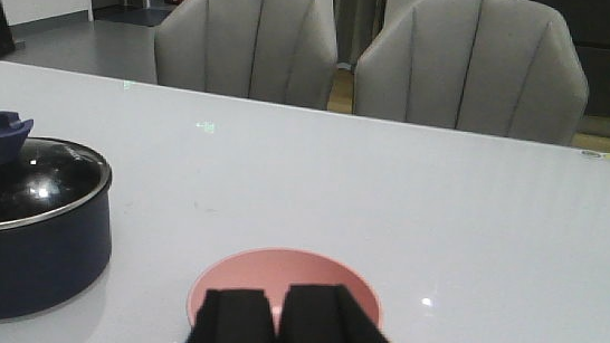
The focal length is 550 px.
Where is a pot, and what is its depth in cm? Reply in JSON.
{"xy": [10, 219], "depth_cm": 40.2}
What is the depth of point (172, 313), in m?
0.46
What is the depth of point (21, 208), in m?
0.42
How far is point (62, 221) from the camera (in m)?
0.42
